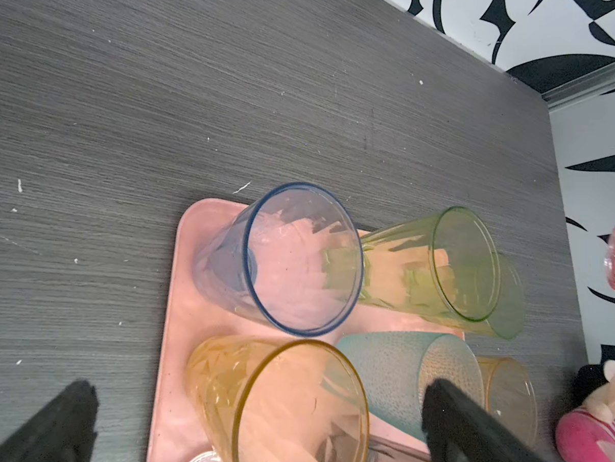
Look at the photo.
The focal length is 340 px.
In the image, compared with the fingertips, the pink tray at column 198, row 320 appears higher.
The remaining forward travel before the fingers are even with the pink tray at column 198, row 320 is 6.6 inches.
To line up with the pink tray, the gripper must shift left.
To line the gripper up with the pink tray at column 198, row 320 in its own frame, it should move 1.9 inches left and 5.2 inches down.
